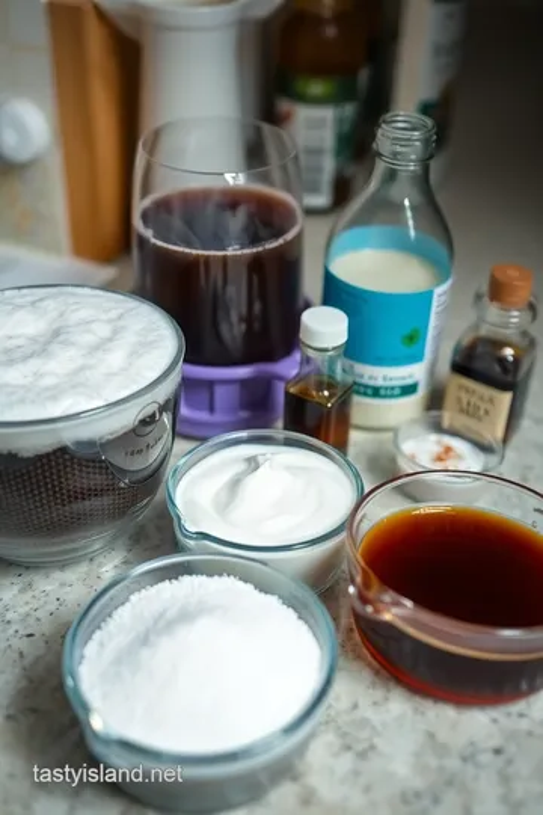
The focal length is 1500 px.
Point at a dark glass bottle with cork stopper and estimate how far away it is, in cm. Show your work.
Pixel: (495, 358)
Edge pixels: (478, 432), (515, 266)
Span in pixels = sqrt((515 - 478)^2 + (432 - 266)^2) = 170 px
True span ≈ 9.2 cm
Depth = focal length * true span / span in pixels = 1500 * 9.2 / 170 = 81.2 cm
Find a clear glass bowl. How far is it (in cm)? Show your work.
Pixel: (213, 768)
Edge pixels: (177, 808), (231, 557)
Span in pixels = sqrt((231 - 177)^2 + (808 - 557)^2) = 257 px
True span ≈ 10.7 cm
Depth = focal length * true span / span in pixels = 1500 * 10.7 / 257 = 62.5 cm
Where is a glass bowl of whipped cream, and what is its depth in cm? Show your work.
Pixel: (266, 501)
Edge pixels: (168, 482), (347, 516)
Span in pixels = sqrt((347 - 168)^2 + (516 - 482)^2) = 182 px
True span ≈ 8.8 cm
Depth = focal length * true span / span in pixels = 1500 * 8.8 / 182 = 72.5 cm
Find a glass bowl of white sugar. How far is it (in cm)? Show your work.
Pixel: (199, 678)
Edge pixels: (82, 726), (332, 627)
Span in pixels = sqrt((332 - 82)^2 + (726 - 627)^2) = 269 px
True span ≈ 11.4 cm
Depth = focal length * true span / span in pixels = 1500 * 11.4 / 269 = 63.6 cm
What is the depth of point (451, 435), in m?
0.83
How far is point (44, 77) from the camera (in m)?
0.88
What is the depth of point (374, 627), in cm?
67.9
